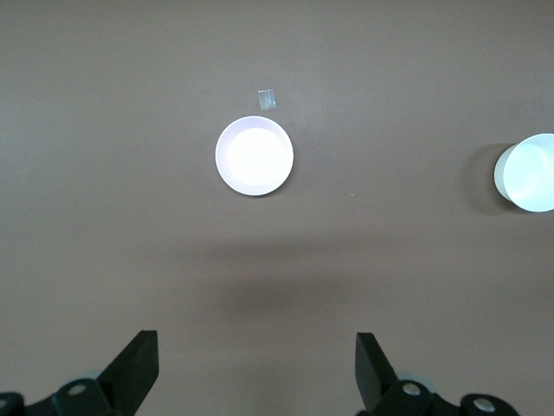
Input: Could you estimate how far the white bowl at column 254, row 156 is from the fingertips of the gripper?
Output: about 41.5 cm
